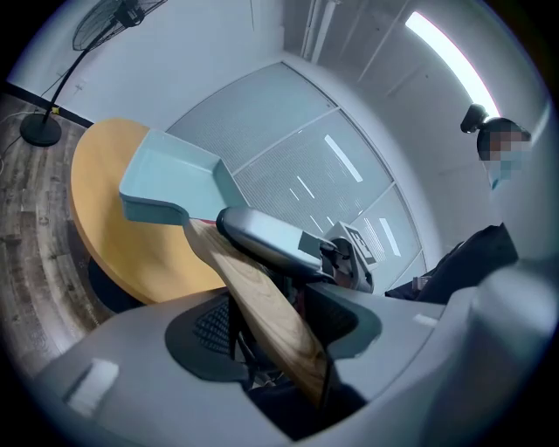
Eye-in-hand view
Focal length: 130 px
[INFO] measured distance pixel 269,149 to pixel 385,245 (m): 1.66
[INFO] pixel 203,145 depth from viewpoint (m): 1.14
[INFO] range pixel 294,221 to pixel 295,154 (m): 0.65
